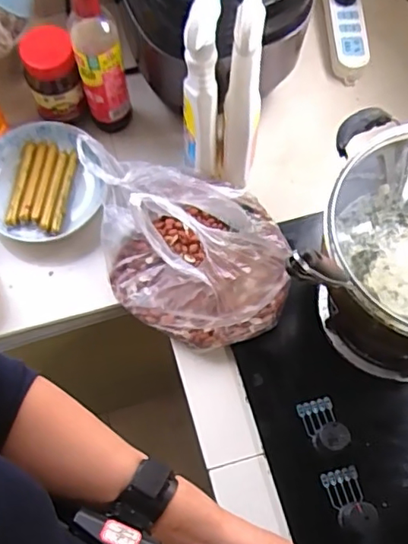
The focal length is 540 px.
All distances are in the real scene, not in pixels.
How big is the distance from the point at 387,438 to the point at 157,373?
72.9 centimetres

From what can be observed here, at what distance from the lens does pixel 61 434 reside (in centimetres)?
39.7

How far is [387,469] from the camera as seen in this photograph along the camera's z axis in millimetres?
650

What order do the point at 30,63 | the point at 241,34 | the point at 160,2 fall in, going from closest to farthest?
the point at 241,34
the point at 160,2
the point at 30,63

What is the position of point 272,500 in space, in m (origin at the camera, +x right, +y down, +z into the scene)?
(0.086, 0.289, 0.640)

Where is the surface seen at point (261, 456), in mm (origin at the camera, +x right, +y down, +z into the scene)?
(74, 240, 664)

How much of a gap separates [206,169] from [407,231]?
0.274 meters

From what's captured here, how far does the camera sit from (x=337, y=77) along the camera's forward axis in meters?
0.921

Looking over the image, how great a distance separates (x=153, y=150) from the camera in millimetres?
870

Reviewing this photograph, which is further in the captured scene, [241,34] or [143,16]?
[143,16]

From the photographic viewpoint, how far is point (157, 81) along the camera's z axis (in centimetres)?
81.0

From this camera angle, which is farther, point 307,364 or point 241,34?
point 307,364

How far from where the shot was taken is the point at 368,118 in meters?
0.651

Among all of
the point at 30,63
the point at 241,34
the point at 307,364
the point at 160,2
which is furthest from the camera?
the point at 307,364

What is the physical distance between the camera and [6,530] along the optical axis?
0.239 meters

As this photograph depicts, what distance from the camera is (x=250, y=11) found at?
24.70 inches

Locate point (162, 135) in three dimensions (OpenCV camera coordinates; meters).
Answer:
(-0.064, -0.198, 0.873)

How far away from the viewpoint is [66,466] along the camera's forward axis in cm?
39.5

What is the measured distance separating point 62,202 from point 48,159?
70 mm

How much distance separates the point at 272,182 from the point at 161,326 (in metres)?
0.290

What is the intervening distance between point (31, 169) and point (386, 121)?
1.597 ft

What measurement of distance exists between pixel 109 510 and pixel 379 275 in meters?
0.431

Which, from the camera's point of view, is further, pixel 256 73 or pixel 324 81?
pixel 324 81
